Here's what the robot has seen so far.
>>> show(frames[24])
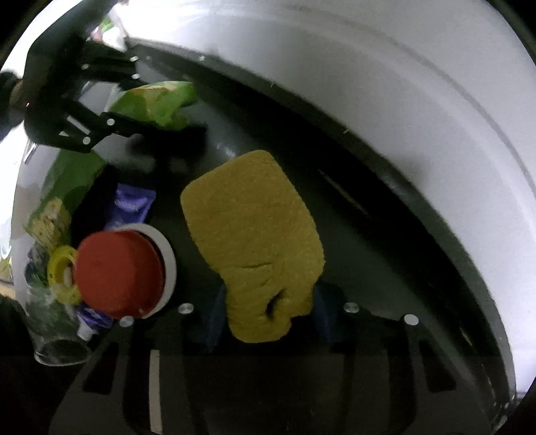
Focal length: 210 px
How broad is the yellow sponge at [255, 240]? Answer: Somewhere near 59 mm.
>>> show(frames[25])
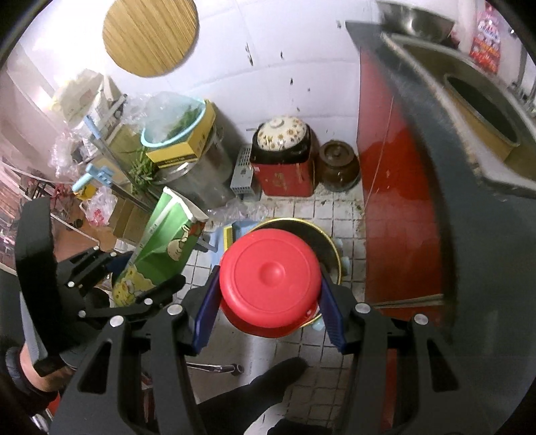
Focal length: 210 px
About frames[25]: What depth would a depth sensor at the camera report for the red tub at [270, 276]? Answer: Somewhere near 94 mm.
